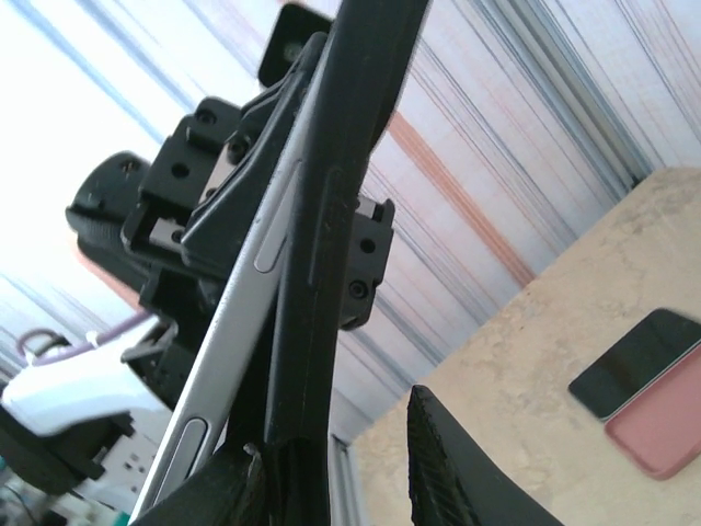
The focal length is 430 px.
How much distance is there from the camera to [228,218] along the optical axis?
140mm

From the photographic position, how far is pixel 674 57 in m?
0.54

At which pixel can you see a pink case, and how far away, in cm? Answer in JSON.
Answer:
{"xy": [668, 422], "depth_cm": 40.7}

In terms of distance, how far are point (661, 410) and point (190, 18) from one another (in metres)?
0.78

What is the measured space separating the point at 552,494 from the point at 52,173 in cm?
81.5

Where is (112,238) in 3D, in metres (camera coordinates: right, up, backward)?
(-0.128, 0.012, -0.233)

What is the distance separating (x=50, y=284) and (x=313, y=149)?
32.56 inches

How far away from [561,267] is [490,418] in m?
0.29

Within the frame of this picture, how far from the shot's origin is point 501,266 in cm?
79.5

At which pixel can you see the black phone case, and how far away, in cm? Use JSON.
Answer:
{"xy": [329, 219], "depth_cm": 6.4}

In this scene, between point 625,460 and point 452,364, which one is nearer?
point 625,460

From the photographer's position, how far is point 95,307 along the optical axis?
29.05 inches

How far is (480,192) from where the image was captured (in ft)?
2.48

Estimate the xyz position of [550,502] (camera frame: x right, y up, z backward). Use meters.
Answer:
(0.206, -0.246, -0.436)

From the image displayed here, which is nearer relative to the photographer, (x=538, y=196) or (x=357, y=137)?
(x=357, y=137)

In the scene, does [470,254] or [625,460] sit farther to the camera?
[470,254]

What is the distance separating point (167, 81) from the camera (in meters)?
0.67

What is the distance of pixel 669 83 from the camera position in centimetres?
57.4

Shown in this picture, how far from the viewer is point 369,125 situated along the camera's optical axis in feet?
0.21
